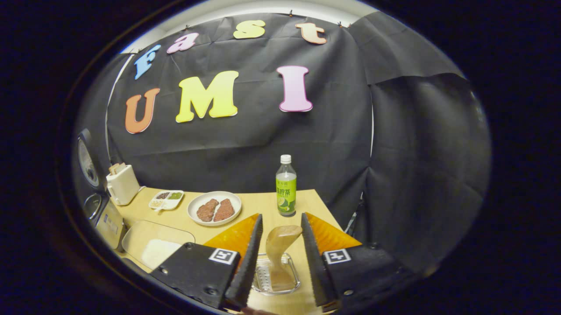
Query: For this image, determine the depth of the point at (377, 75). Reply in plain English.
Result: In this image, the depth of the point at (377, 75) is roughly 0.502 m.
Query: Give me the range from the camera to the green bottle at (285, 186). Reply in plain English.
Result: The estimated depth of the green bottle at (285, 186) from the camera is 0.393 m.
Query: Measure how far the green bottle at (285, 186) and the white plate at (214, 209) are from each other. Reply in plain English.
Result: The distance from the green bottle at (285, 186) to the white plate at (214, 209) is 0.276 m.
